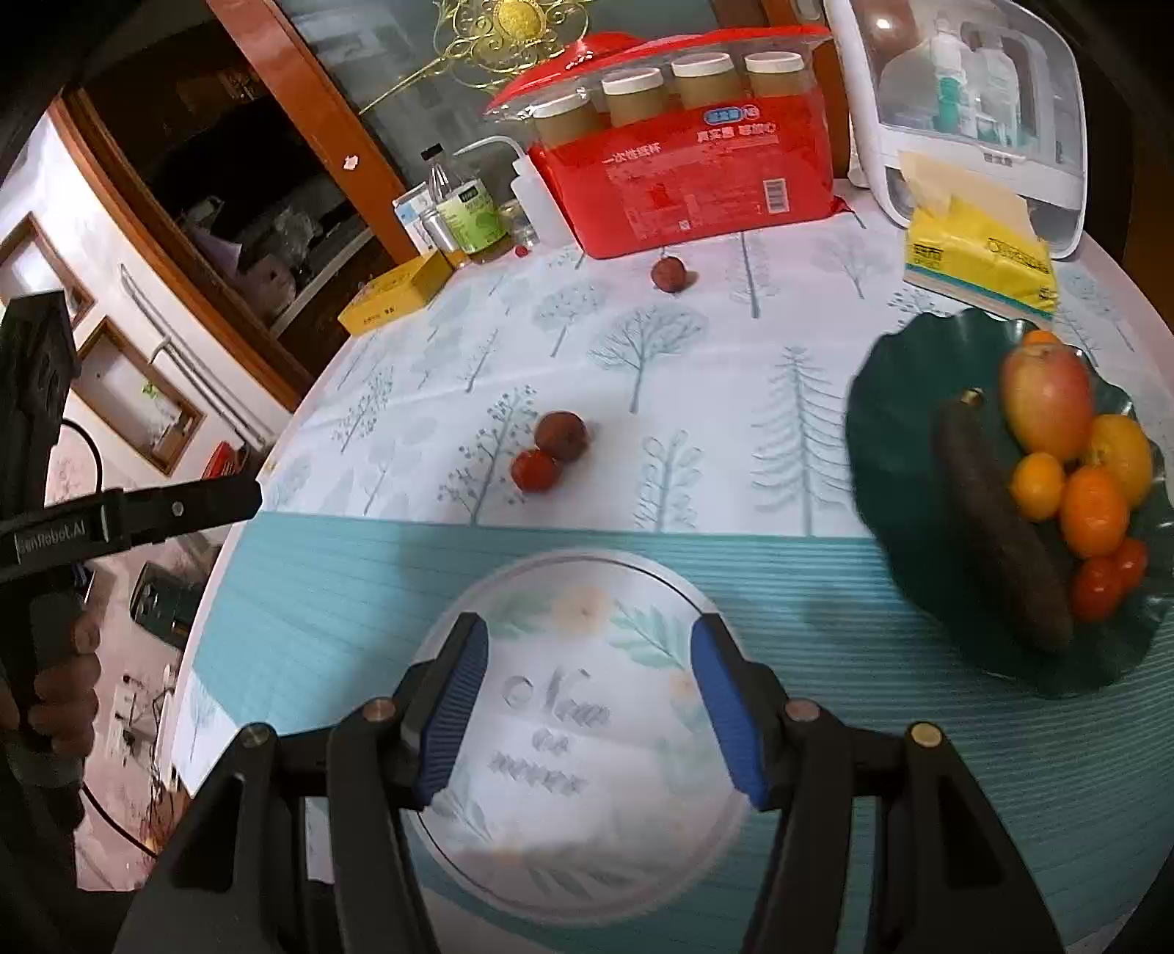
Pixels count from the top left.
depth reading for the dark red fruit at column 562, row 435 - 0.271 m
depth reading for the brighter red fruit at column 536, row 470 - 0.272 m
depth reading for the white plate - 0.195 m
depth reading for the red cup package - 0.336 m
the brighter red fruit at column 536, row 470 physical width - 0.028 m
